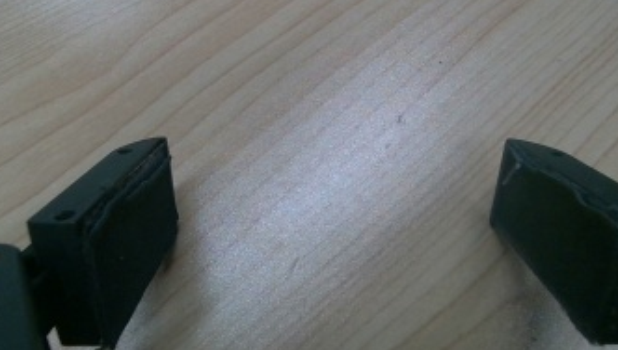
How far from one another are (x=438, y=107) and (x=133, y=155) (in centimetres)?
8.4

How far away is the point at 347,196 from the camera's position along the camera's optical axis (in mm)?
107

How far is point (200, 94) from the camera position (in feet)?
0.389

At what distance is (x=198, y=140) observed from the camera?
112mm

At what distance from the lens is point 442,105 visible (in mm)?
119

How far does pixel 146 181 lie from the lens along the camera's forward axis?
7.8 centimetres

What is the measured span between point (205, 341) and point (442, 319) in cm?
5.5

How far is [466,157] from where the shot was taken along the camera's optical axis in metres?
0.112

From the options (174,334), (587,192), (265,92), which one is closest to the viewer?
(587,192)

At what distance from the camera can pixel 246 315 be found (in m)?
0.094

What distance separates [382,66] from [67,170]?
94 millimetres

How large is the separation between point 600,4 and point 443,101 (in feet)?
0.238

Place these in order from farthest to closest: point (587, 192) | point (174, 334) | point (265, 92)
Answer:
point (265, 92) > point (174, 334) > point (587, 192)

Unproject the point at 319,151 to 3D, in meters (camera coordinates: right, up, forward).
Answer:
(0.003, 0.006, 0.112)

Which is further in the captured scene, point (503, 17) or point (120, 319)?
point (503, 17)

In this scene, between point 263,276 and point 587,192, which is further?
point 263,276

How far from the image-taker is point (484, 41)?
0.129 m

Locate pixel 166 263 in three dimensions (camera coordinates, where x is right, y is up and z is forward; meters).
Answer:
(-0.035, -0.022, 0.099)

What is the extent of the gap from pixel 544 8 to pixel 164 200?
136mm

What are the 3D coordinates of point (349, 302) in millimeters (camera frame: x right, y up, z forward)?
(9, -30, 96)

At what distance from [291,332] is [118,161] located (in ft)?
0.174

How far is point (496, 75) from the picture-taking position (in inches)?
4.86

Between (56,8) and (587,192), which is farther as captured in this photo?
(56,8)
